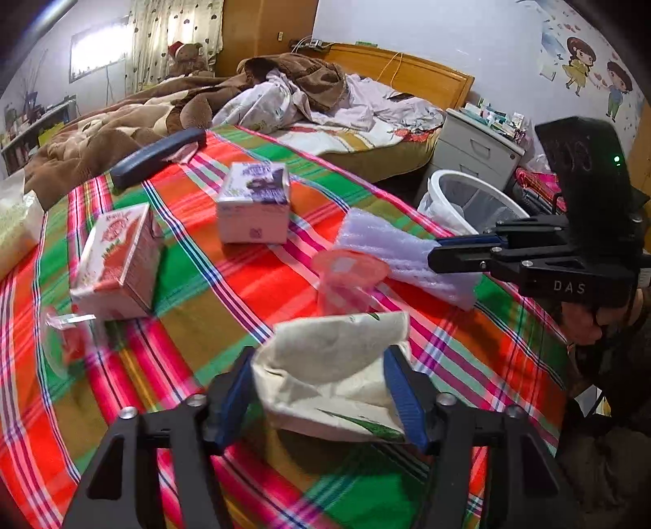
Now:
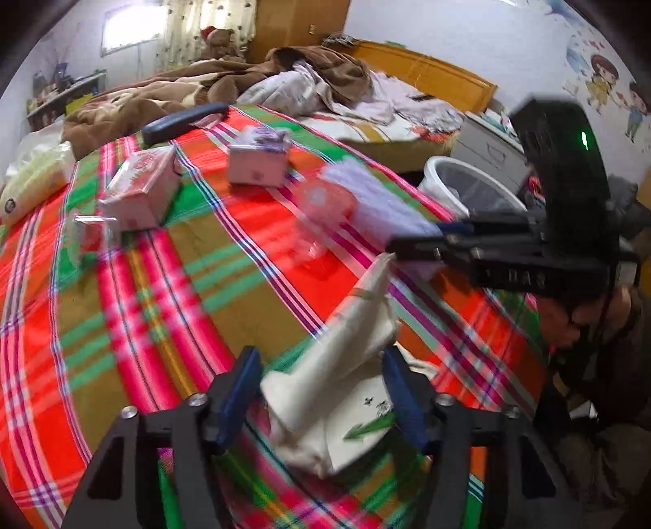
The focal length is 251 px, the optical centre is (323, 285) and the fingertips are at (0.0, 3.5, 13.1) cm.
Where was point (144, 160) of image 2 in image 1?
[115, 227]
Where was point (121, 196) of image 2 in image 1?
[94, 286]
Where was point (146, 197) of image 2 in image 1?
[124, 287]
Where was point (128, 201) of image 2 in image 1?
[104, 294]
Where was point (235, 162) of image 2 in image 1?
[227, 219]
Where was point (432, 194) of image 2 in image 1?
[444, 221]
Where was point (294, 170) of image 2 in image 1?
[297, 215]
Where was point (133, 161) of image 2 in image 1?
[102, 229]
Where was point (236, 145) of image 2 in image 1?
[226, 198]
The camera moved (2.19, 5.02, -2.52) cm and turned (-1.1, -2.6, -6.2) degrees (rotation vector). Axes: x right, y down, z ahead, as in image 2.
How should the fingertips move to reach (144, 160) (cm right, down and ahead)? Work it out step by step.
Same point in image 1: (115, 227)
Lens distortion: too large to triangulate
Depth ≈ 15.3 cm
Right of the camera ≈ -15.2 cm
Down from the camera ≈ -10.6 cm
Offset = (right, down, depth) − fingertips = (-15.2, -10.6, 15.3) − (0.0, 3.5, 13.1) = (-15.2, -14.1, 2.2) cm
If I closed now, would that point be between the fingertips? no
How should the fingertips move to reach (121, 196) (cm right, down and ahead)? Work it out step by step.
Same point in image 1: (94, 286)
Lens distortion: too large to triangulate
Depth ≈ 12.9 cm
Right of the camera ≈ -14.7 cm
Down from the camera ≈ -6.5 cm
Offset = (right, down, depth) − fingertips = (-14.7, -6.5, 12.9) − (0.0, 3.5, 13.1) = (-14.7, -10.0, -0.2) cm
If I closed now, would that point be between the fingertips? no
